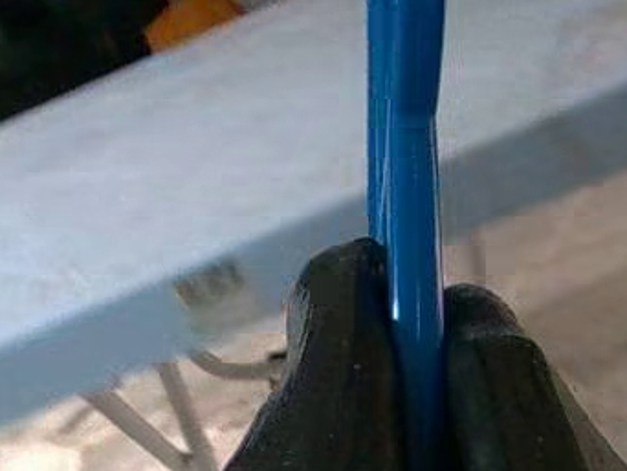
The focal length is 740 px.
### Can you tell how far point [195, 261] is from the camera, in cm? A rough figure will do. Write numbers in words.
Thirty-six centimetres.

### dist point [187, 237] to point [596, 110], in cm? A rough figure will do. Write numbers in words.
Twenty-one centimetres.

### What's the depth of point [571, 407] in this frame, in cm? A rough figure will do. Write numbers in words.
Seven centimetres.

### Looking at this photo, what's the depth of point [596, 110], in cm? A rough figure will do. Write numbers in words.
Thirty-six centimetres.

### I need to know which of point [389, 347] and point [132, 94] is farther from the camera.
Point [132, 94].

### Guess how far point [220, 275] is from the lens. Use cm. A rough figure will do. Write numbers in words.
Thirty-six centimetres.

### How distant is point [195, 261] from point [389, 347], in cm? A rough figure will do. Write numbers in words.
Twenty-nine centimetres.

### what's the real distance point [571, 407] to point [132, 94]
Use cm. A rough figure will do. Write numbers in words.
Seventy-nine centimetres.

